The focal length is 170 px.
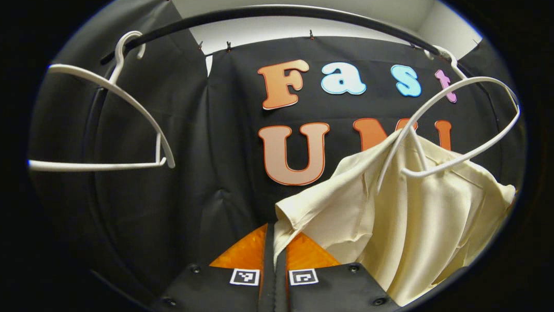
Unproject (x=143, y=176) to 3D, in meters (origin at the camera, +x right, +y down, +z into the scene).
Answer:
(-0.424, 0.080, 0.399)

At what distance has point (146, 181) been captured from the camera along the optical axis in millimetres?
406

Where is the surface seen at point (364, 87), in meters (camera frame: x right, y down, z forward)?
(0.445, -0.384, 0.686)

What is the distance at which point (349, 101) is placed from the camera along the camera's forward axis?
0.696 m

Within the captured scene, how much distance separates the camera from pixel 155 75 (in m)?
0.426

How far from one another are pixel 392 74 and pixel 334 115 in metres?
0.482

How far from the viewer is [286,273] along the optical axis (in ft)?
0.220

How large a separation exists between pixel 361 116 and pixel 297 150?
349mm

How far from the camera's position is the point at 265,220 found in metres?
0.832

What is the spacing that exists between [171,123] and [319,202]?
648 mm

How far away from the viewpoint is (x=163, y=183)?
1.571 ft

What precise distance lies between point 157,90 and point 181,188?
1.455 feet

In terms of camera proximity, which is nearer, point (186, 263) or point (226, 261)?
point (226, 261)

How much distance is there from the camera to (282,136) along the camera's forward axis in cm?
76.7

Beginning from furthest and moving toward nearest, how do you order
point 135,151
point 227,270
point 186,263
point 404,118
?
point 404,118 → point 186,263 → point 135,151 → point 227,270

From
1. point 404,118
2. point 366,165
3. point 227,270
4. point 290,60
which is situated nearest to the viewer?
point 227,270

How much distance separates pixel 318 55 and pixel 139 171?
1.081 metres

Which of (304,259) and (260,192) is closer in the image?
(304,259)

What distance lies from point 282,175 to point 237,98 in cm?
53.8

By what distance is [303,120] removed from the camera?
0.744m

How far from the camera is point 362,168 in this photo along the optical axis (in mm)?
145

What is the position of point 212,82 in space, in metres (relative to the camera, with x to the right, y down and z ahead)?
(-0.392, -0.505, 0.859)
